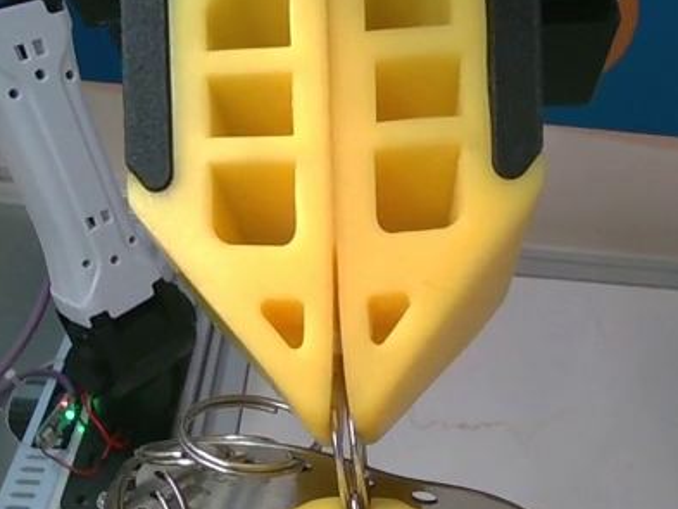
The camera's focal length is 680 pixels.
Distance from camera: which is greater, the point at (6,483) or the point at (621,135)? The point at (621,135).
